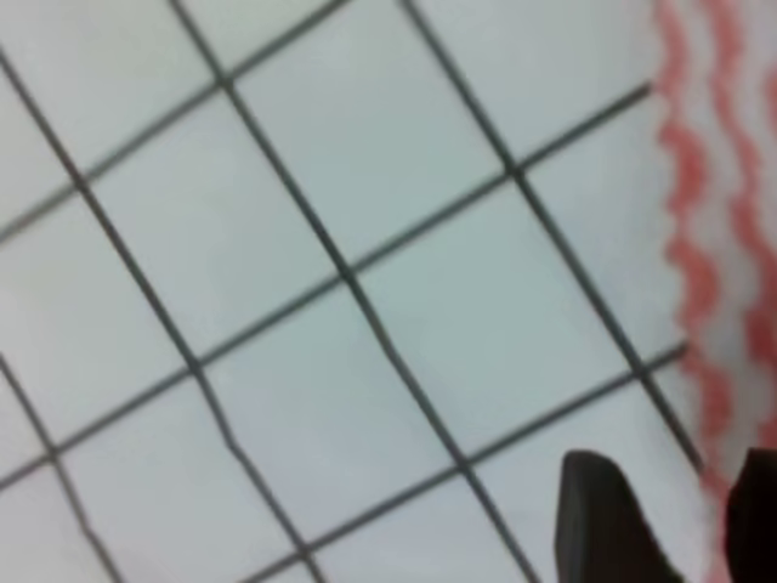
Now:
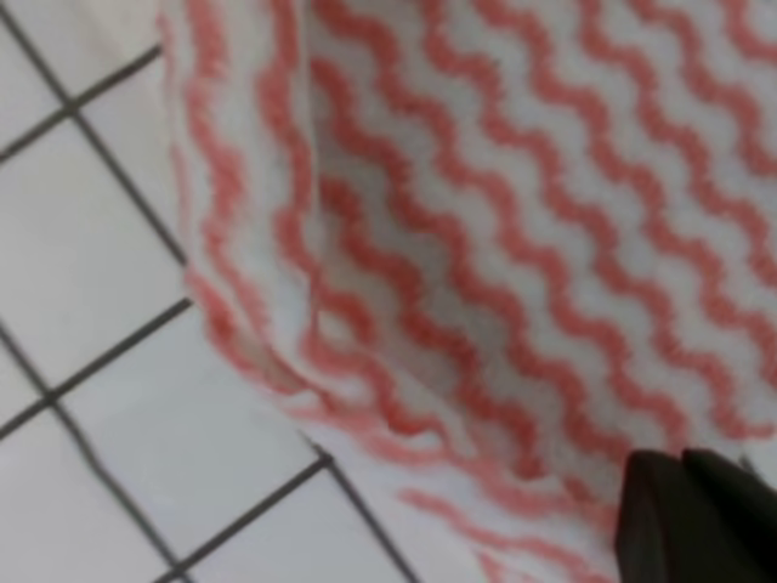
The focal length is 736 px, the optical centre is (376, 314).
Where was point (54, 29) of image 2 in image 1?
out of view
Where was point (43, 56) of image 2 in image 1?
out of view
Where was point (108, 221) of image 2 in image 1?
out of view
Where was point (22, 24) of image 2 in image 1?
out of view
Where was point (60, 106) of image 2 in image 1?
out of view
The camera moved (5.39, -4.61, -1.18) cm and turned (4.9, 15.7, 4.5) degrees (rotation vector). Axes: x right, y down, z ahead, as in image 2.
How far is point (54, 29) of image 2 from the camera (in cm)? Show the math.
Same point in image 1: out of view, so can't triangulate
Depth ≈ 18.6 cm
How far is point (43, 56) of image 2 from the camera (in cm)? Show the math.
Same point in image 1: out of view, so can't triangulate
Depth ≈ 18.8 cm
